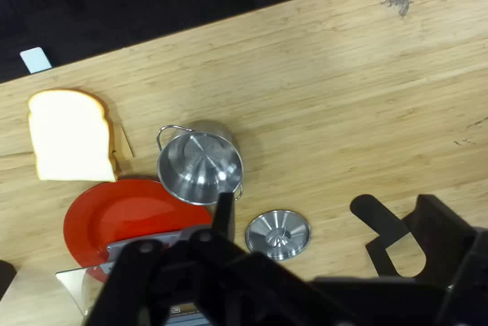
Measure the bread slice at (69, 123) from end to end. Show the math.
Physical size ≈ 13.6 cm
Edges: (65, 89), (76, 180)
Size in pixels = sqrt((76 - 65)^2 + (180 - 89)^2) = 92 px
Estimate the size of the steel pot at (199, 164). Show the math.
Physical size ≈ 12.2 cm
Edges: (157, 163), (241, 162)
Size in pixels = sqrt((241 - 157)^2 + (163 - 162)^2) = 84 px
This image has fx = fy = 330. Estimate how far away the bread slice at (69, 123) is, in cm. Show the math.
Distance from the camera = focal length * physical size / size in pixels = 330 * 13.6 / 92 = 48.8 cm
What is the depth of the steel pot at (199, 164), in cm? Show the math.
Distance from the camera = focal length * physical size / size in pixels = 330 * 12.2 / 84 = 47.9 cm
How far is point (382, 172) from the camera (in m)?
0.56
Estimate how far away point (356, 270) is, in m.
0.69
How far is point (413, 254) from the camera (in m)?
0.67
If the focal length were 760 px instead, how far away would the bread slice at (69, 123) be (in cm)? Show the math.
Distance from the camera = focal length * physical size / size in pixels = 760 * 13.6 / 92 = 112.3 cm
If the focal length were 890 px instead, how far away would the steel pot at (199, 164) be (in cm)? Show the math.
Distance from the camera = focal length * physical size / size in pixels = 890 * 12.2 / 84 = 129.3 cm
